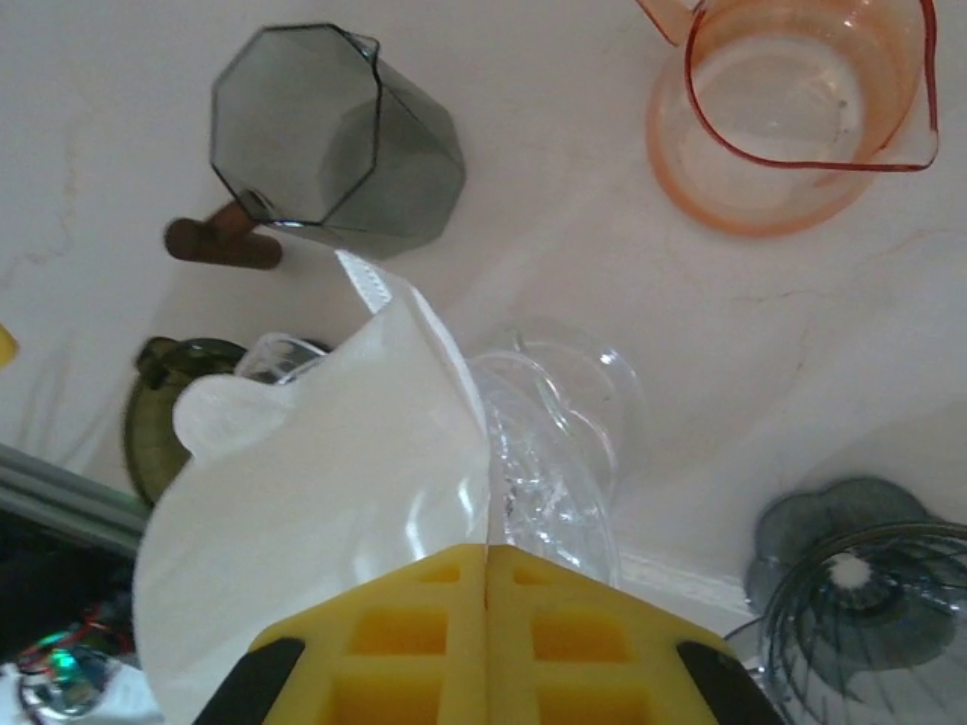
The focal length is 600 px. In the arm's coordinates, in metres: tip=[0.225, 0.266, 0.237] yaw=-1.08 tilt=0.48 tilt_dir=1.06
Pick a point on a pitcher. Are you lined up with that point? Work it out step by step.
Pitcher: at (787, 98)
Going straight down, the gripper lands at: (603, 400)
Gap right in the picture ≈ 0.082 m
Gap up in the picture ≈ 0.145 m
Picture right, in the arm's axes = (cos(yaw), sin(yaw)) = (cos(-1.08), sin(-1.08)) = (0.471, -0.882)
Picture up, in the arm's axes = (-sin(yaw), cos(yaw)) = (0.882, 0.471)
Move = gap right · picture right + gap up · picture up = 0.082 · (0.471, -0.882) + 0.145 · (0.882, 0.471) = (0.167, -0.004) m
Goal = tip + move = (0.225, 0.266) + (0.167, -0.004) = (0.392, 0.262) m
Distance to move = √(0.167² + (-0.004)²) = 0.167 m
Lined up (within 0.02 m)? 0.167 ≥ 0.02, so no
